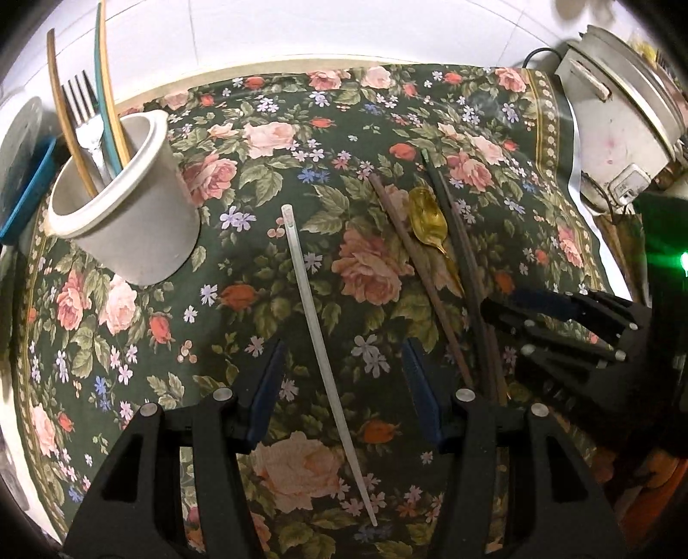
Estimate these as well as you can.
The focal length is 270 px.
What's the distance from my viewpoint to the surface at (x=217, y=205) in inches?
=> approximately 7.4 inches
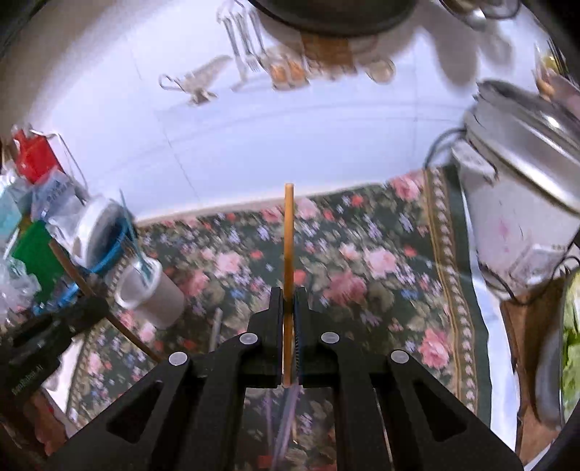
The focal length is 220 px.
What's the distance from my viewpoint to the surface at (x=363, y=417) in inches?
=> approximately 1.6 inches
